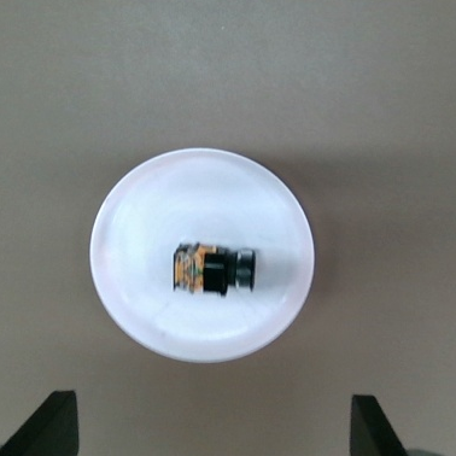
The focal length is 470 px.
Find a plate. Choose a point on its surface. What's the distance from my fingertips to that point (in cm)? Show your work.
Where the fingertips would meet: pixel (218, 406), depth ~ 16.4 cm
Plate: pixel (188, 197), depth ~ 38.8 cm
Forward = object depth - fingertip depth = 38.8 - 16.4 = 22.4 cm
Right of the fingertips ~ -3.9 cm
Down from the fingertips ~ -9.2 cm
Straight-line distance = sqrt(forward**2 + right**2 + down**2) = sqrt(22.4**2 + (-3.9)**2 + (-9.2)**2) = 24.5 cm
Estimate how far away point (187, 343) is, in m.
0.42
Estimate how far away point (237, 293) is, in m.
0.41
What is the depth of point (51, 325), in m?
0.42
